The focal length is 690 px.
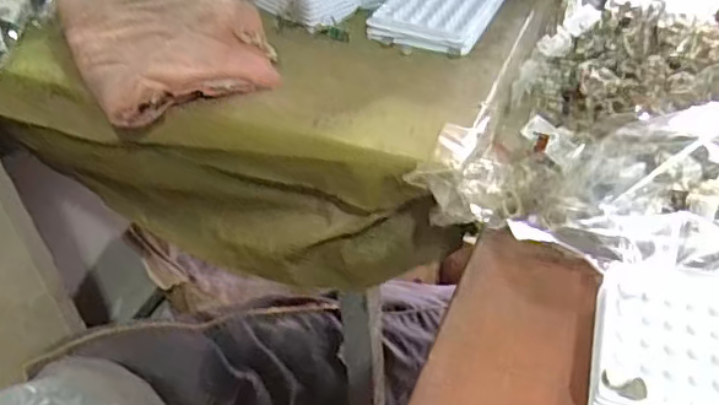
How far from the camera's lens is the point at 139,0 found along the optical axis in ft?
1.995

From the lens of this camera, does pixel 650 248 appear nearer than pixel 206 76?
Yes

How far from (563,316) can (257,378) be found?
494 mm

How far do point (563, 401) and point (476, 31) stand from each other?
0.338 meters

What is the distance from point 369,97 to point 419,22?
10.7 centimetres

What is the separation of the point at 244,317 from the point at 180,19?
39.8 cm

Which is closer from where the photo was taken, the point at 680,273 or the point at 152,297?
the point at 680,273

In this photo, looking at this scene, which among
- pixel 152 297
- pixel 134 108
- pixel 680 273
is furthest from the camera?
pixel 152 297

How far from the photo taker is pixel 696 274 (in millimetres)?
401

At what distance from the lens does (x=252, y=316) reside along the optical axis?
33.74 inches

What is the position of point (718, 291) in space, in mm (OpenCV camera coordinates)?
(202, 50, 388)

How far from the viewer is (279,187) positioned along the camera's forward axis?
54.1 centimetres

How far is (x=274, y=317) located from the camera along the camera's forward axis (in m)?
0.859

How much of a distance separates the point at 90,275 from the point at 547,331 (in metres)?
0.883

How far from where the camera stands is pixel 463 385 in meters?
0.385

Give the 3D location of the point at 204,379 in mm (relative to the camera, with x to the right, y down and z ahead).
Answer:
(-179, 204, 801)

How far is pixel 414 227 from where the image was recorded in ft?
1.824

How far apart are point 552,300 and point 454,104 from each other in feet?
0.569

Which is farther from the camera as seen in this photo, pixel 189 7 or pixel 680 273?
pixel 189 7

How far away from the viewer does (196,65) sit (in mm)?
526

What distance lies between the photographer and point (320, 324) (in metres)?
0.856

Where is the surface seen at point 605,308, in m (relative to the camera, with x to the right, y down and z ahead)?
(0.137, 0.059, 0.386)

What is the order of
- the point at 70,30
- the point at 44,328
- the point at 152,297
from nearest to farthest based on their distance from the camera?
the point at 70,30 → the point at 44,328 → the point at 152,297
